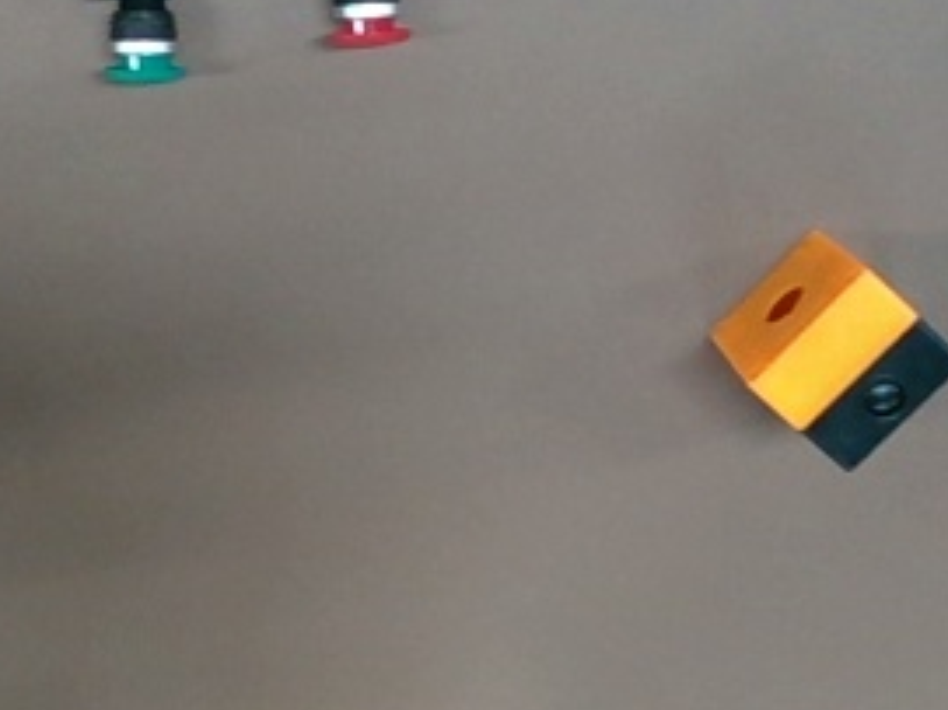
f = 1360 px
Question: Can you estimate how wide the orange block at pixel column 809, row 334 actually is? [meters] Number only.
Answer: 0.072

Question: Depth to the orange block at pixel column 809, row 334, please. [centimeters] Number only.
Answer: 58.9

